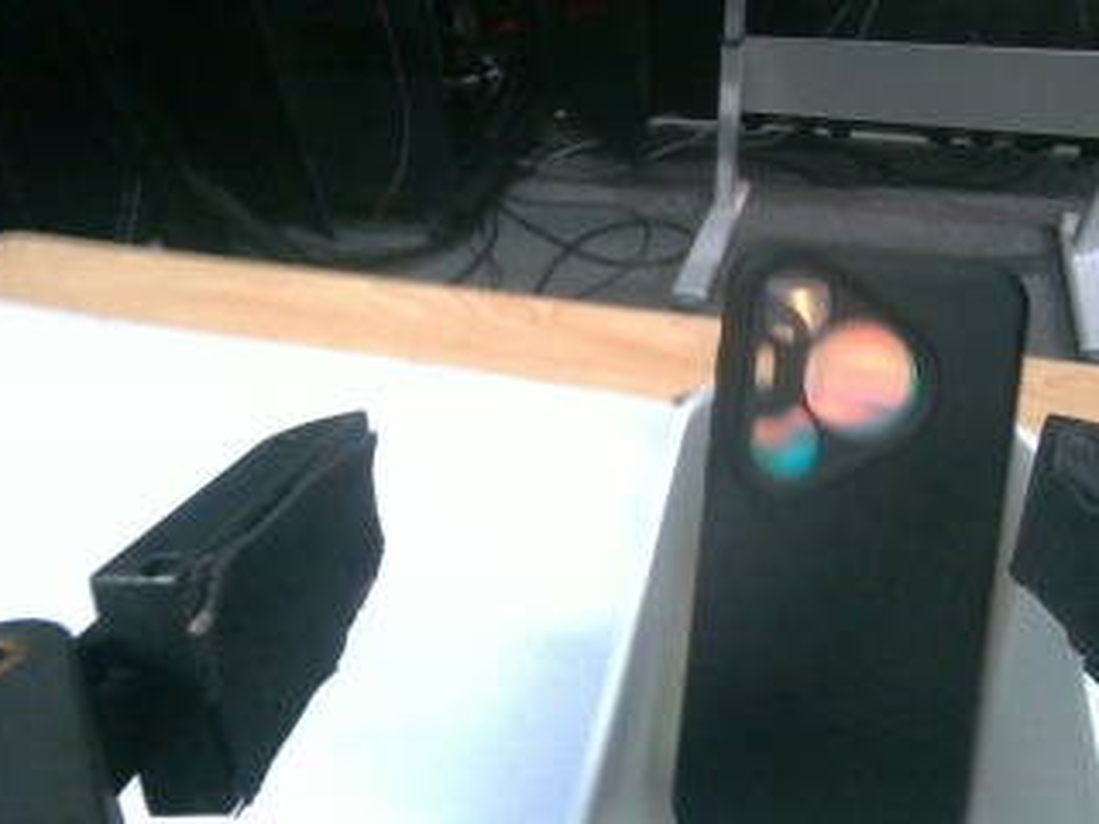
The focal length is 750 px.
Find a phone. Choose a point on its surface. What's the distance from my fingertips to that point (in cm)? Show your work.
Where the fingertips would meet: at (679, 452), depth ≈ 11.2 cm
Phone: at (853, 530), depth ≈ 19.3 cm
Forward = object depth − fingertip depth = 19.3 − 11.2 = 8.1 cm
Right of the fingertips ≈ 5.1 cm
Down from the fingertips ≈ 2.5 cm
Distance = √(forward² + right² + down²) = √(8.1² + 5.1² + 2.5²) = 9.9 cm
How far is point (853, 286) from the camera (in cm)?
19.2
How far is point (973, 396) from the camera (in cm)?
19.0
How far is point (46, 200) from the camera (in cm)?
124.6
